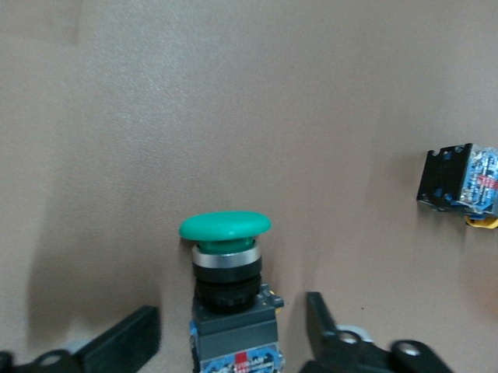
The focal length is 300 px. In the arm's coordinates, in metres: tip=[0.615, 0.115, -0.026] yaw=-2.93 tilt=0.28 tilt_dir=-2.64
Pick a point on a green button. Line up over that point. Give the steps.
Green button: pixel (226, 268)
Going straight down, the gripper lands at: (232, 303)
Error right in the picture ≈ -0.012 m
Error up in the picture ≈ 0.031 m
Picture right, in the arm's axes = (cos(yaw), sin(yaw)) = (cos(-2.93), sin(-2.93)) = (-0.978, -0.210)
Picture up, in the arm's axes = (-sin(yaw), cos(yaw)) = (0.210, -0.978)
Move = error right × picture right + error up × picture up = -0.012 × (-0.978, -0.210) + 0.031 × (0.210, -0.978) = (0.018, -0.028) m
Goal = tip + move = (0.615, 0.115) + (0.018, -0.028) = (0.633, 0.087) m
Length of the move = √(0.018² + (-0.028)²) = 0.033 m
Lined up to begin with (within 0.02 m)? 0.033 ≥ 0.02, so no
